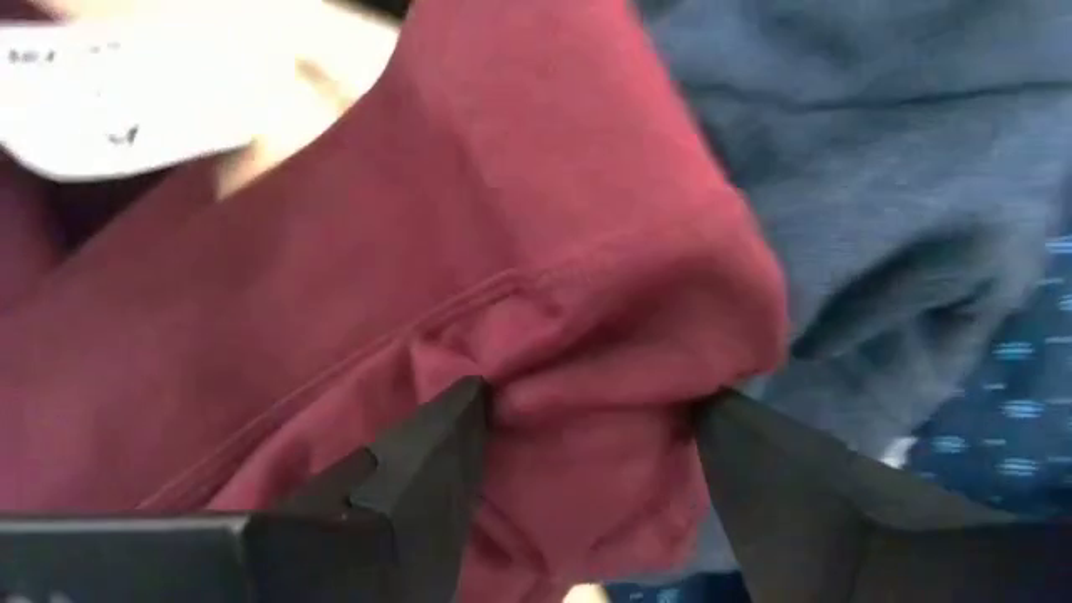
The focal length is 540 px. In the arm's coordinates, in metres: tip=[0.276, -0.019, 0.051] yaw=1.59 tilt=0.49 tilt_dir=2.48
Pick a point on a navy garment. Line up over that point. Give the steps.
Navy garment: at (992, 449)
Spot straight below the gripper: (590, 401)
Gap right in the image ~ 0.114 m
Gap up in the image ~ -0.018 m
Image right, in the arm's axes = (cos(yaw), sin(yaw)) = (cos(1.59), sin(1.59)) = (-0.019, 1.000)
Image up, in the arm's axes = (-sin(yaw), cos(yaw)) = (-1.000, -0.019)
Move = gap right * image right + gap up * image up = 0.114 * (-0.019, 1.000) + (-0.018) * (-1.000, -0.019) = (0.016, 0.114) m
Target = tip + move = (0.276, -0.019) + (0.016, 0.114) = (0.292, 0.095) m
Distance to move = sqrt(0.016**2 + 0.114**2) = 0.115 m
Lined up to begin with (within 0.02 m)? 0.115 >= 0.02, so no
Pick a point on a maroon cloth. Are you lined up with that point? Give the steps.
Maroon cloth: at (499, 235)
Spot straight below the gripper: (590, 401)
Gap right in the image ~ -0.019 m
Gap up in the image ~ 0.032 m
Image right, in the arm's axes = (cos(yaw), sin(yaw)) = (cos(1.59), sin(1.59)) = (-0.019, 1.000)
Image up, in the arm's axes = (-sin(yaw), cos(yaw)) = (-1.000, -0.019)
Move = gap right * image right + gap up * image up = -0.019 * (-0.019, 1.000) + 0.032 * (-1.000, -0.019) = (-0.032, -0.020) m
Target = tip + move = (0.276, -0.019) + (-0.032, -0.020) = (0.244, -0.039) m
Distance to move = sqrt((-0.032)**2 + (-0.020)**2) = 0.038 m
Lined up (within 0.02 m)? 0.038 >= 0.02, so no
